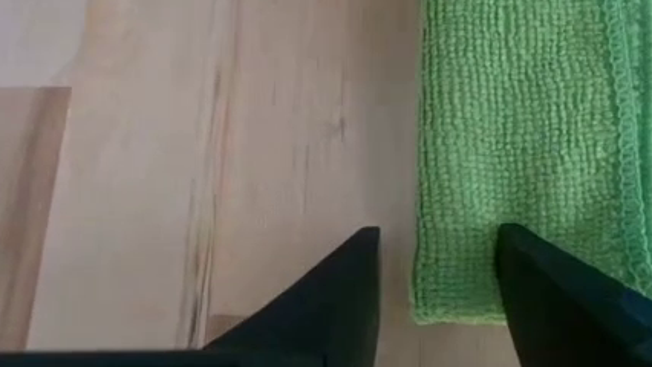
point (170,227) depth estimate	12.4 cm
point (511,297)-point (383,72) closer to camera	point (511,297)
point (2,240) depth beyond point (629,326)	7.1 cm
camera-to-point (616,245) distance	9.6 cm
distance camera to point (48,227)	12.8 cm
